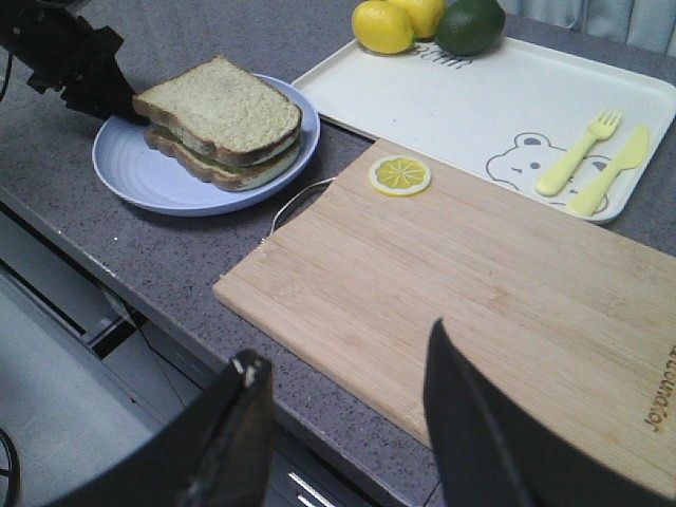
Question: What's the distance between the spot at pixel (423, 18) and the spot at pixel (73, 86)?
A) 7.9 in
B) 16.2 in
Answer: B

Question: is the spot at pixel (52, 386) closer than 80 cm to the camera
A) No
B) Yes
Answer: A

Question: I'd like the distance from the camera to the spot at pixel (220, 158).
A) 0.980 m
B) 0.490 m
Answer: B

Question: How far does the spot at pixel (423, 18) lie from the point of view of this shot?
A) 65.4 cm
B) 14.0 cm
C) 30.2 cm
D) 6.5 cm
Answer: A

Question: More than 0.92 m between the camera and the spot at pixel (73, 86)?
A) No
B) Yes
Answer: A

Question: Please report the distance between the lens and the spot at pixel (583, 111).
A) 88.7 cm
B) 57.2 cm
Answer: B

